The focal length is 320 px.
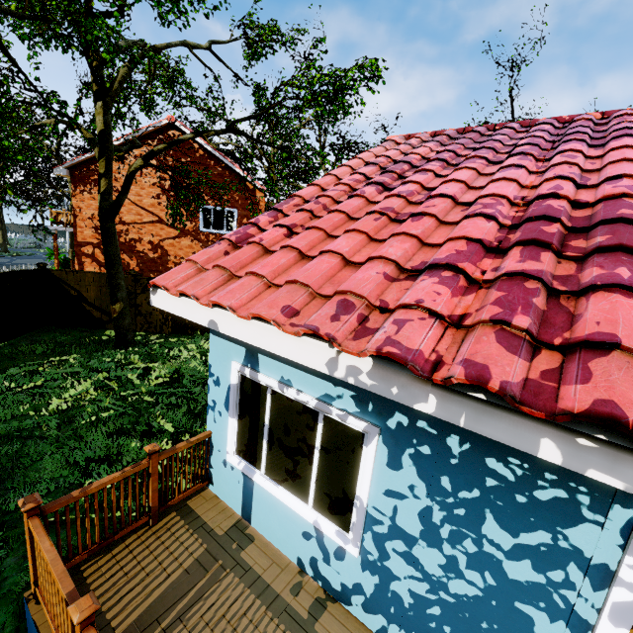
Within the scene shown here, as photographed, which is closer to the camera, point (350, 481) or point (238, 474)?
point (350, 481)

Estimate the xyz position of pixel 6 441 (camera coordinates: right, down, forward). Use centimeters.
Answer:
(-604, 244, 617)

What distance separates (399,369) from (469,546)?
166cm

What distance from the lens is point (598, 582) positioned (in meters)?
1.98

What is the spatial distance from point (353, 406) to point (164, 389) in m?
7.99

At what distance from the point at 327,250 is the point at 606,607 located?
10.4ft

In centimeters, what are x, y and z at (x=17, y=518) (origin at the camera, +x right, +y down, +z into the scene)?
(-439, 297, 464)

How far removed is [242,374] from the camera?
3.86m

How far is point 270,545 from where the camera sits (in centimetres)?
385

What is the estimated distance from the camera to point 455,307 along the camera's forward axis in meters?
2.21

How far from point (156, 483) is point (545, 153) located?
6551 millimetres

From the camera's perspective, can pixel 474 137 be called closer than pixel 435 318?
No

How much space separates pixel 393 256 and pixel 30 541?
4.18 metres

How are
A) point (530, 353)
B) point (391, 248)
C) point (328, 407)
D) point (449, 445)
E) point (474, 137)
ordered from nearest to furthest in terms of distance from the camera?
point (530, 353), point (449, 445), point (391, 248), point (328, 407), point (474, 137)

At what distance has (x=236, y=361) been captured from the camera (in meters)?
3.89

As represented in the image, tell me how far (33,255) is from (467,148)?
46.8 metres

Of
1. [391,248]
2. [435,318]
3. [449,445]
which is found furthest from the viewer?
[391,248]

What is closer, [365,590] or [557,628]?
[557,628]

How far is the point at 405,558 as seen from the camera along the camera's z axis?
2785 millimetres

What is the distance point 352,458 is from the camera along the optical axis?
9.96 ft

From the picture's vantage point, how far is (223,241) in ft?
13.2

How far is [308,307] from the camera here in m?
2.63

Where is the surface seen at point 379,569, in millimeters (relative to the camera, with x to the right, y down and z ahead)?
(588, 2366, 2963)
